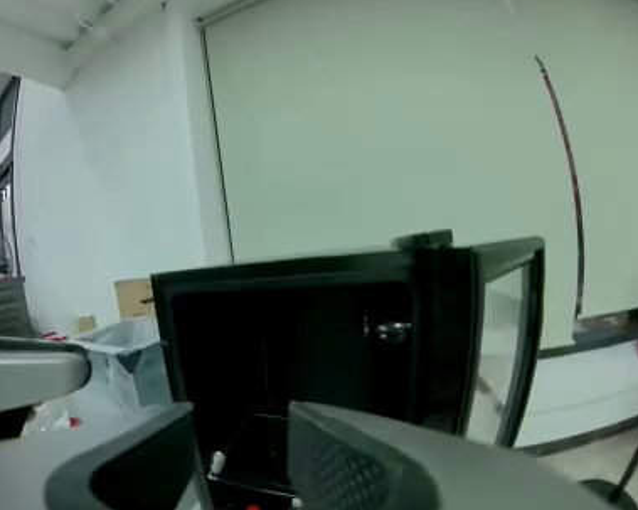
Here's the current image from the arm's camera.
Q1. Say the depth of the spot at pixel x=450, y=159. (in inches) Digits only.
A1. 42.0

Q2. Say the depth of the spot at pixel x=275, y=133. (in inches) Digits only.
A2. 45.6

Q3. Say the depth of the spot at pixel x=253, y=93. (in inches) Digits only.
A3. 45.7

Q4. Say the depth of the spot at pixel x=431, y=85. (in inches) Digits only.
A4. 41.3

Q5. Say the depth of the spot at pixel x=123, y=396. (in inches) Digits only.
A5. 22.3

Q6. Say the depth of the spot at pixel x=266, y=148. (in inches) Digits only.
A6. 46.0

